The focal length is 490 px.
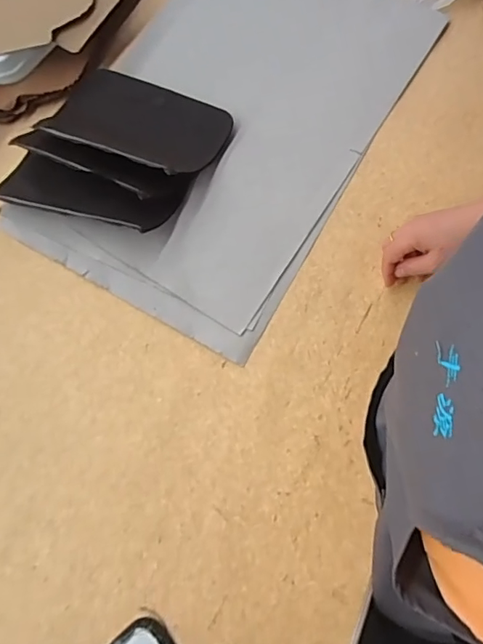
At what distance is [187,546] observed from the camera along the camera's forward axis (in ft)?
1.699

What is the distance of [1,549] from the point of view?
1.792ft

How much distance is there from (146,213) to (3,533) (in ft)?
1.079

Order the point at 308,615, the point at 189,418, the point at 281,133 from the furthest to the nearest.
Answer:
the point at 281,133, the point at 189,418, the point at 308,615

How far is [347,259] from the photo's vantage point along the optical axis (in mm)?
550

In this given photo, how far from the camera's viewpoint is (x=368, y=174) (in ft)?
1.861

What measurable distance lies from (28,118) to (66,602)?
1.805 feet

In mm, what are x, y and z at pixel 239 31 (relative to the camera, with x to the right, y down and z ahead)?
(-6, -419, 640)

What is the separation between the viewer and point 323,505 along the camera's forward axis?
1.635ft

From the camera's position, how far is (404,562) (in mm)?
342

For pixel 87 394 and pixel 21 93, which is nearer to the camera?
pixel 87 394

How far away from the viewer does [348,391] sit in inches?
20.44

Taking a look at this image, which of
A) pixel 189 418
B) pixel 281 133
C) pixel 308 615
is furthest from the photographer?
pixel 281 133

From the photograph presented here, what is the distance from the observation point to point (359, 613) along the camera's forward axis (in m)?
0.469

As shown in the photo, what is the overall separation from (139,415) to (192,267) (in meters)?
0.163

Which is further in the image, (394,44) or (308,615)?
(394,44)

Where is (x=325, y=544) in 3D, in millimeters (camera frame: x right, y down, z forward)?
(82, 192, 490)

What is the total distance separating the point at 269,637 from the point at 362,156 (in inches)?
19.20

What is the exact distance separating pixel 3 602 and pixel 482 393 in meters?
0.499

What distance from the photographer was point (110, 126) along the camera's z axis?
1.945 feet

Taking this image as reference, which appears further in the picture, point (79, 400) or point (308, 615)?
point (79, 400)

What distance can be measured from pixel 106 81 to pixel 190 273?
0.297 metres

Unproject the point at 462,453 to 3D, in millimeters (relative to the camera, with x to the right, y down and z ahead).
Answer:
(87, 49, 195)
